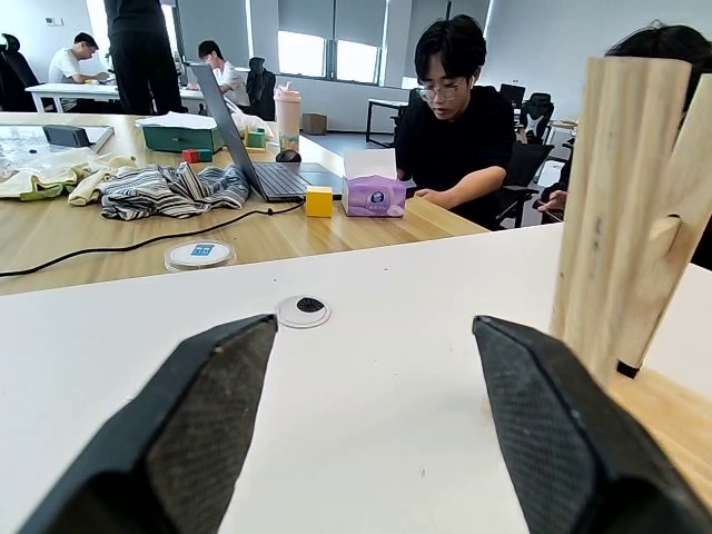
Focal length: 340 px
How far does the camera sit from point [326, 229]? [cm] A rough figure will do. 59 centimeters, roughly.
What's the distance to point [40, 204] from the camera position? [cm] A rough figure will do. It's about 56 centimeters away.
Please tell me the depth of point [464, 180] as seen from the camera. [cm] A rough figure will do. Point [464, 180] sits about 101 centimeters away.
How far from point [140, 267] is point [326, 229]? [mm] Estimated: 281 millimeters.
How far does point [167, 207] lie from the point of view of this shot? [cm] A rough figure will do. The depth is 57 centimeters.
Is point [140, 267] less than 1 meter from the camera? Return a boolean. true
